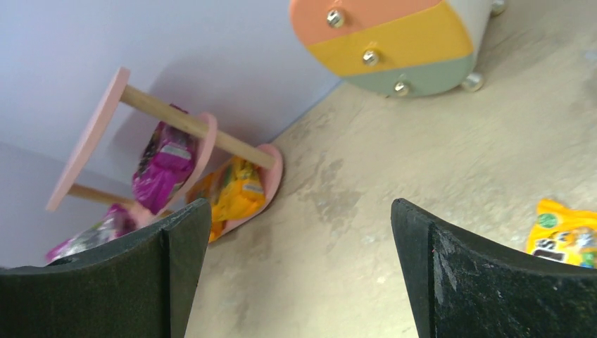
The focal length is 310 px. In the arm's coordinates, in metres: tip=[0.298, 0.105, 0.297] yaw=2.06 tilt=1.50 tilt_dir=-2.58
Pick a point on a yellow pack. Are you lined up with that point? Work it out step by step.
Yellow pack: at (562, 242)
Going straight down, the gripper lands at: (503, 291)
Gap right in the image ~ 0.067 m
Gap up in the image ~ 0.031 m
Image right, in the arm's axes = (cos(yaw), sin(yaw)) = (cos(2.06), sin(2.06)) = (-0.470, 0.883)
Image up, in the arm's axes = (-sin(yaw), cos(yaw)) = (-0.883, -0.470)
Move = gap right * image right + gap up * image up = 0.067 * (-0.470, 0.883) + 0.031 * (-0.883, -0.470) = (-0.059, 0.045) m
Target = tip + move = (0.298, 0.105) + (-0.059, 0.045) = (0.239, 0.150) m
Distance to move = sqrt((-0.059)**2 + 0.045**2) = 0.074 m
Lined up (within 0.02 m)? 0.074 >= 0.02, so no
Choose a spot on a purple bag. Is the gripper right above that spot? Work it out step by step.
Purple bag: at (167, 165)
Going straight down, the gripper lands at: (503, 291)
Gap right in the image ~ -0.371 m
Gap up in the image ~ 0.223 m
Image right, in the arm's axes = (cos(yaw), sin(yaw)) = (cos(2.06), sin(2.06)) = (-0.470, 0.883)
Image up, in the arm's axes = (-sin(yaw), cos(yaw)) = (-0.883, -0.470)
Move = gap right * image right + gap up * image up = -0.371 * (-0.470, 0.883) + 0.223 * (-0.883, -0.470) = (-0.023, -0.432) m
Target = tip + move = (0.298, 0.105) + (-0.023, -0.432) = (0.275, -0.327) m
Distance to move = sqrt((-0.023)**2 + (-0.432)**2) = 0.433 m
Lined up (within 0.02 m)? 0.433 >= 0.02, so no
